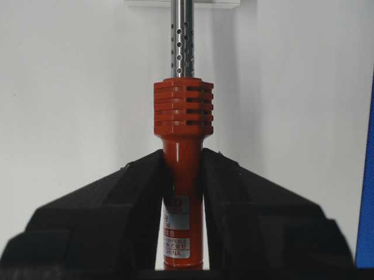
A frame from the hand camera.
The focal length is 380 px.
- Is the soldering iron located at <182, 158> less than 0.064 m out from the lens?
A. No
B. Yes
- A.
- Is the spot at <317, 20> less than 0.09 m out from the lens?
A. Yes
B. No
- B.
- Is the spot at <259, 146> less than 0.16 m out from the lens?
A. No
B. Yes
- A.
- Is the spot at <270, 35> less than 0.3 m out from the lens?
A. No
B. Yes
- B.
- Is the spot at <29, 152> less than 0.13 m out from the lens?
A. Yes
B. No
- B.
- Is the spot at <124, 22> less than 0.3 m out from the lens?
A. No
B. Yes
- B.
